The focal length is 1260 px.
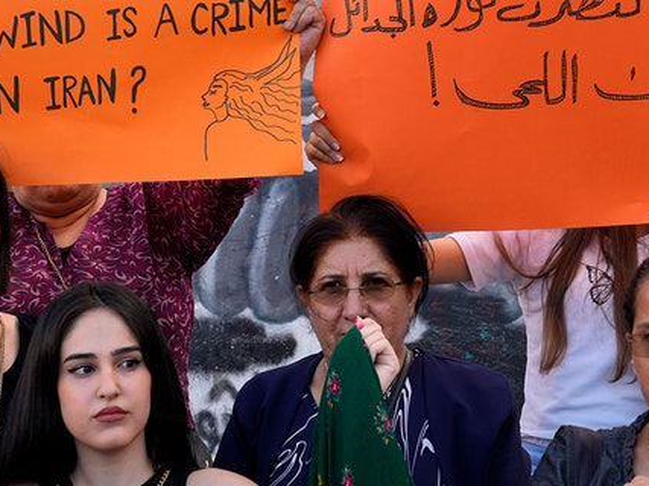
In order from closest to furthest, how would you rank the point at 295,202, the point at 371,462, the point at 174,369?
the point at 371,462 < the point at 174,369 < the point at 295,202

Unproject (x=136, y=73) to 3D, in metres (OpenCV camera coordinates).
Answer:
(-0.48, -0.43, 3.17)

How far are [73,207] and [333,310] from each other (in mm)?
1016

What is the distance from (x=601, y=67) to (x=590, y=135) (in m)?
0.17

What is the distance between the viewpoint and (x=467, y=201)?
314cm

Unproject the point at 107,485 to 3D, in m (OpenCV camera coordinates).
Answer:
(-0.48, 0.53, 2.73)

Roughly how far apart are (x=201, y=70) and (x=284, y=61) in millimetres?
219

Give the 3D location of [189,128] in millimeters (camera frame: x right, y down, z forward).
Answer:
(-338, -287, 3134)

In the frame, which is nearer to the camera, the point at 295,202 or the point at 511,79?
the point at 511,79

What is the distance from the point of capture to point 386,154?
10.3ft

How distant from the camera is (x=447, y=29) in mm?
3119

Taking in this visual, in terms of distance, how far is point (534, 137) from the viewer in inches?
122

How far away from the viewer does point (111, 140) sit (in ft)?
10.4

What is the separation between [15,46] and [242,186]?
69cm

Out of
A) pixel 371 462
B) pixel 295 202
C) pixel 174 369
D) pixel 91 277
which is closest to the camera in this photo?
pixel 371 462

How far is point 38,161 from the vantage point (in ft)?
10.4

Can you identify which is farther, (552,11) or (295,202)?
(295,202)

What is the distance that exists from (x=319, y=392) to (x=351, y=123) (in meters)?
0.68

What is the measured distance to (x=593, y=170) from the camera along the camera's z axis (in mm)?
3106

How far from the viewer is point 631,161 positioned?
3099mm

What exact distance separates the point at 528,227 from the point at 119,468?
3.79 ft

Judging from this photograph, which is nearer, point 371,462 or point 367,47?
point 371,462

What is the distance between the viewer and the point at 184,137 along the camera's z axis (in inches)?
124
